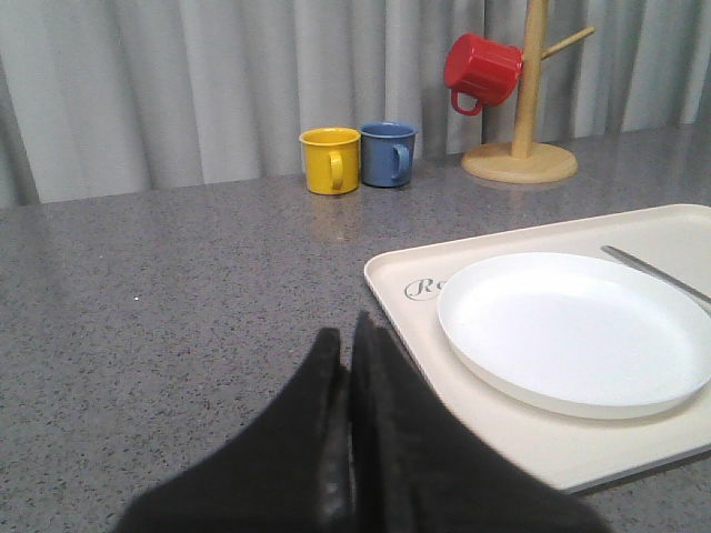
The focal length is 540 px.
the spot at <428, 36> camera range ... 0.76 m
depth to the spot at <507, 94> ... 0.66 m
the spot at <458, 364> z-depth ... 0.38 m
